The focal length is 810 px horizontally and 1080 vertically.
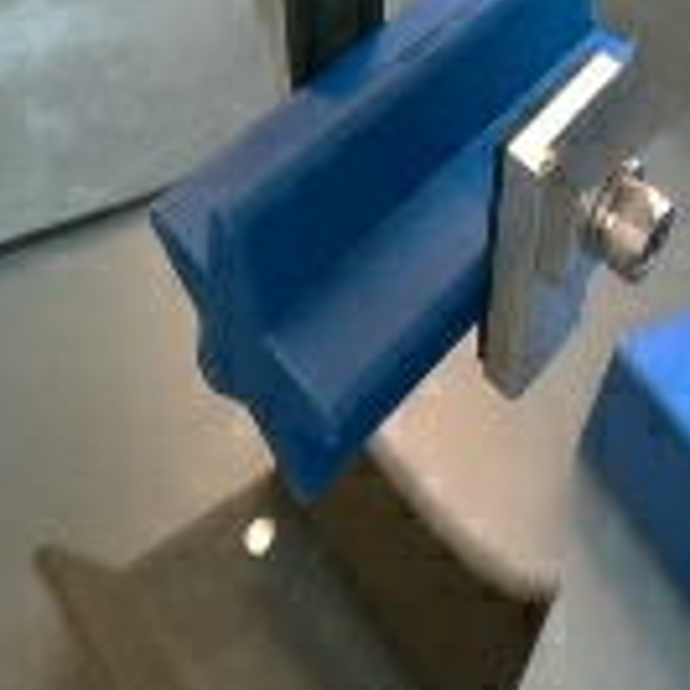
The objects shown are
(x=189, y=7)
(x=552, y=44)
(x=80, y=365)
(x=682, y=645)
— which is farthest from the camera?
(x=189, y=7)

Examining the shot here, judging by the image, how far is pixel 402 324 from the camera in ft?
0.423

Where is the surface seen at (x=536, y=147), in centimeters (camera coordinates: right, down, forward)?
(2.7, -2.1, 11.4)

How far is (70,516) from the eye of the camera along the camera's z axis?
0.311 metres

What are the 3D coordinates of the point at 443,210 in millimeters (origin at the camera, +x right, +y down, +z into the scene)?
(17, -18, 142)

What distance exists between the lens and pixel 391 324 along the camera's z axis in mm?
129

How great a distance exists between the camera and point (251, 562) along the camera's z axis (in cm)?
30.2

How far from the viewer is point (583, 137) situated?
0.114 meters

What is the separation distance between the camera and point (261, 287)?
129mm

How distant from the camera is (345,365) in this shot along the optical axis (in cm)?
12.6

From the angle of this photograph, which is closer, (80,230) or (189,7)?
(80,230)

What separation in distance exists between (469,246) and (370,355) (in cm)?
2.4

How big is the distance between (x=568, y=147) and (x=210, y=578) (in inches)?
8.58

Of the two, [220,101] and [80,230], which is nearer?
[80,230]

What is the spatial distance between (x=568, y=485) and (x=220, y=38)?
0.853 feet

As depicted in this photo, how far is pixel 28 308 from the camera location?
14.63 inches

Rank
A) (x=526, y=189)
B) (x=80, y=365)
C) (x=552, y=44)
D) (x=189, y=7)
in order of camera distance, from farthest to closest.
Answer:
(x=189, y=7) → (x=80, y=365) → (x=552, y=44) → (x=526, y=189)

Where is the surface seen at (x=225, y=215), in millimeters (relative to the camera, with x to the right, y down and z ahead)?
(-18, -14, 123)

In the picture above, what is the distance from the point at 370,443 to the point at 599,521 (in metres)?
0.131

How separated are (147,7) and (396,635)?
0.282 meters

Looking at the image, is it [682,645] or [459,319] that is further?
[682,645]

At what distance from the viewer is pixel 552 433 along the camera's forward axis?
378 millimetres

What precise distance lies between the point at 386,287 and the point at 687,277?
38.9 centimetres
